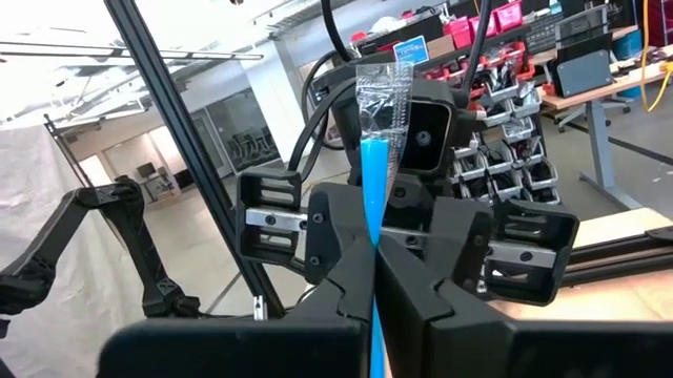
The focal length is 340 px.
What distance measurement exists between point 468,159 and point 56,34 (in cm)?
385.8

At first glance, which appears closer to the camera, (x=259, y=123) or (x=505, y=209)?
(x=505, y=209)

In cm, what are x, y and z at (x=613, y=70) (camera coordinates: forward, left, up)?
(191.4, -156.0, 68.1)

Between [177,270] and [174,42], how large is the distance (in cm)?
269.2

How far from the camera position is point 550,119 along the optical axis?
3.807 m

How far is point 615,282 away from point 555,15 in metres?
3.987

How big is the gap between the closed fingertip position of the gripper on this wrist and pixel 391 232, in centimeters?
7.7

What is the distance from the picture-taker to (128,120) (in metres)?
4.801

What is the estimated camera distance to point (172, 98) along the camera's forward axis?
1.909 ft

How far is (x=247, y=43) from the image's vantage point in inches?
191.84

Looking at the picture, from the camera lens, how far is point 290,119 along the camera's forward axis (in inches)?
210.97

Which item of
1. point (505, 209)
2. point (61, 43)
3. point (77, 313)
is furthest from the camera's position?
point (61, 43)

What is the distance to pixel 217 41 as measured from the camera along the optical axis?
180.65 inches

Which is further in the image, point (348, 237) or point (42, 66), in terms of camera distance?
point (42, 66)

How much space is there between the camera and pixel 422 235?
0.595 feet

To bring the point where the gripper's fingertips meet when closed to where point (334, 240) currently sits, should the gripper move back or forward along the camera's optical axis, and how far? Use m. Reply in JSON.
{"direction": "forward", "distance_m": 0.071}

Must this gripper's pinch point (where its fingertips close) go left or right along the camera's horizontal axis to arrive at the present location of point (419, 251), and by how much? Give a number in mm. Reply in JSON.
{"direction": "right", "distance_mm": 32}

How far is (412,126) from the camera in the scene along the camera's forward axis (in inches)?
7.44

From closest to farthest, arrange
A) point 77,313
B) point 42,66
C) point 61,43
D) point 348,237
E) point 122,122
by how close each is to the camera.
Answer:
point 348,237
point 77,313
point 61,43
point 42,66
point 122,122

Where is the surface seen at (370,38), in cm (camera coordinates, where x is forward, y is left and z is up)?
(344.3, -33.0, 154.7)

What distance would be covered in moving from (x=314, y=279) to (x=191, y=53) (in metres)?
4.829

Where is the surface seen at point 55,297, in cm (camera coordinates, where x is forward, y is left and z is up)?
(186.0, 155.7, -58.8)

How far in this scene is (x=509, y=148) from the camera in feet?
6.530

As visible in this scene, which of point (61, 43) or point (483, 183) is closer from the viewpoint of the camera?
point (483, 183)

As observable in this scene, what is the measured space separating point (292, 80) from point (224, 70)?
1.030m

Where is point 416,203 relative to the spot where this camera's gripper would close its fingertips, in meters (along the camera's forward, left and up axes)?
(0.080, -0.033, 0.012)

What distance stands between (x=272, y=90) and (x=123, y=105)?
2120 millimetres
